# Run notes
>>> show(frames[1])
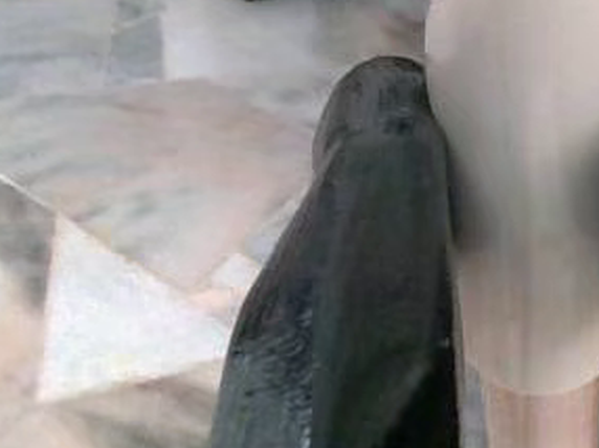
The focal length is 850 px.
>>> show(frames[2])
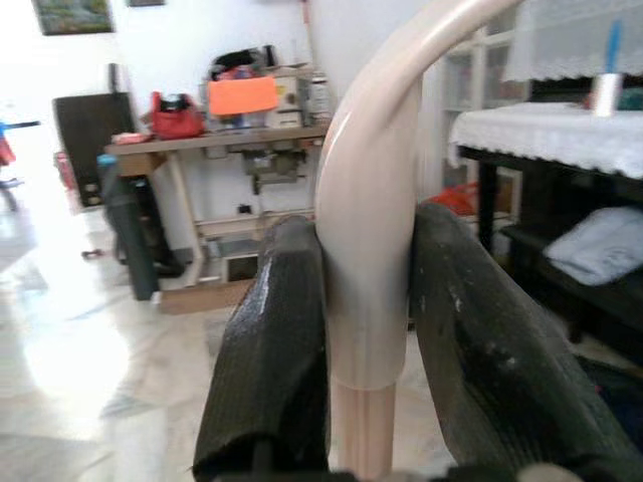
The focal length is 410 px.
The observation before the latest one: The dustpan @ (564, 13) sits 6.9 cm from the camera.
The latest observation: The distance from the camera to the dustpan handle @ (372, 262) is 8.2 cm.
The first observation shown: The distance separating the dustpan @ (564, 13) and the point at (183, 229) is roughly 103.3 cm.
